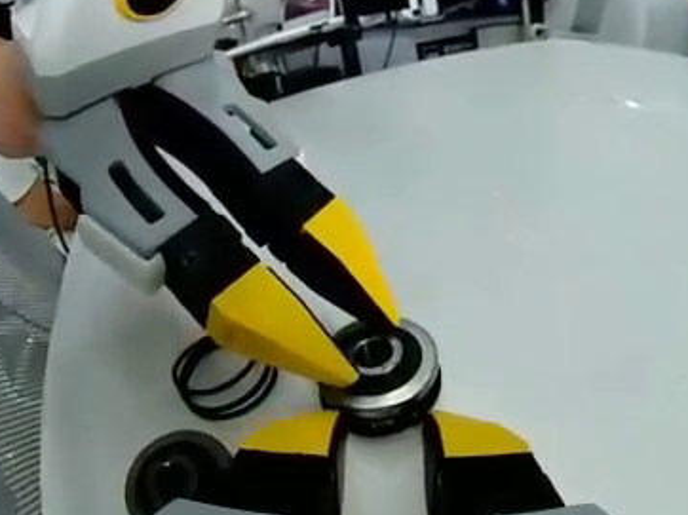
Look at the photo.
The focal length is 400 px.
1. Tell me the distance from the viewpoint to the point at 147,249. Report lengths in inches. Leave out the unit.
4
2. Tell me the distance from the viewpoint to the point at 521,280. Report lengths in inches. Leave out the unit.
7
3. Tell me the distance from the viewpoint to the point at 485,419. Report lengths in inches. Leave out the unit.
5
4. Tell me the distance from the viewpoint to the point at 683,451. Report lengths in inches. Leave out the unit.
3
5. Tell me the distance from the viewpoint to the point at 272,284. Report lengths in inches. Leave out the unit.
5
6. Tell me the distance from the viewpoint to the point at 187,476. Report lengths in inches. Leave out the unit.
4
